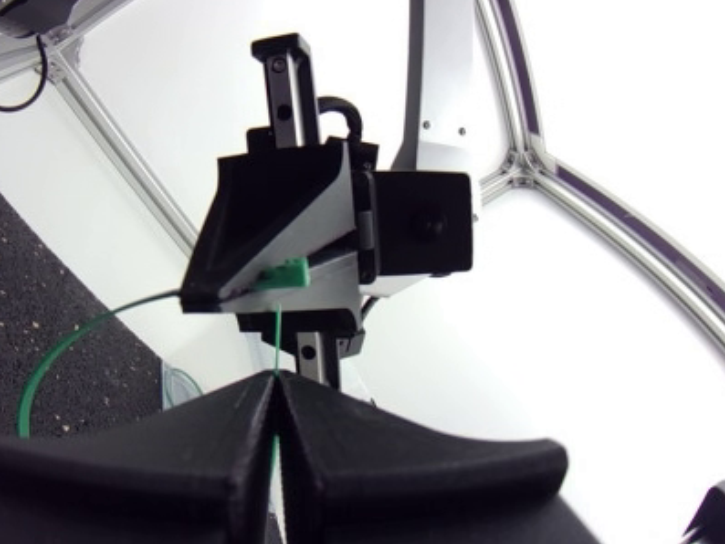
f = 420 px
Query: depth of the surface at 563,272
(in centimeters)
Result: 76.4cm
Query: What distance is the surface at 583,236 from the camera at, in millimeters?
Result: 803mm
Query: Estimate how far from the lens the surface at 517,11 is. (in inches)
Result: 26.9in
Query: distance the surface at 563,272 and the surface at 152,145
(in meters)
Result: 0.810m
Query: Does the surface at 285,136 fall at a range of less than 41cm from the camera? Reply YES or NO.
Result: YES
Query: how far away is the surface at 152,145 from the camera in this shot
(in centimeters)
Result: 63.9cm
